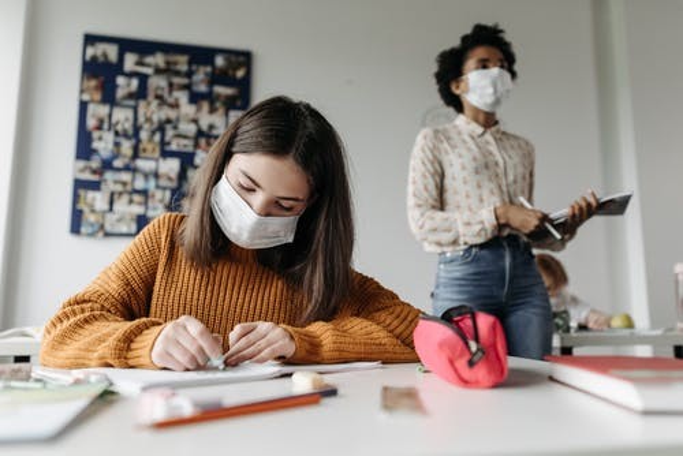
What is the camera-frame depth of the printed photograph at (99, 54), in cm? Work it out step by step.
Edges: (85, 50), (118, 53)
True span across the line of sight ≈ 15.3 cm
Span in pixels = √((118 - 85)² + (53 - 50)²) = 33 px
Focal length ≈ 530 px
Distance from the camera = focal length · true span / span in pixels = 530 · 15.3 / 33 = 245.7 cm
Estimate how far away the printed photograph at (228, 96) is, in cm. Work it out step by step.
Edges: (212, 95), (240, 96)
True span across the line of sight ≈ 13.1 cm
Span in pixels = √((240 - 212)² + (96 - 95)²) = 28 px
Distance from the camera = focal length · true span / span in pixels = 530 · 13.1 / 28 = 248.0 cm
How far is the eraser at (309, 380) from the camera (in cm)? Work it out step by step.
Edges: (291, 382), (326, 382)
True span across the line of sight ≈ 3.1 cm
Span in pixels = 326 - 291 = 35 px
Distance from the camera = focal length · true span / span in pixels = 530 · 3.1 / 35 = 46.9 cm
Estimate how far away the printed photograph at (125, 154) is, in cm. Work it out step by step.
Edges: (125, 137), (121, 168)
True span across the line of sight ≈ 13.8 cm
Span in pixels = √((125 - 121)² + (168 - 137)²) = 31 px
Distance from the camera = focal length · true span / span in pixels = 530 · 13.8 / 31 = 235.9 cm
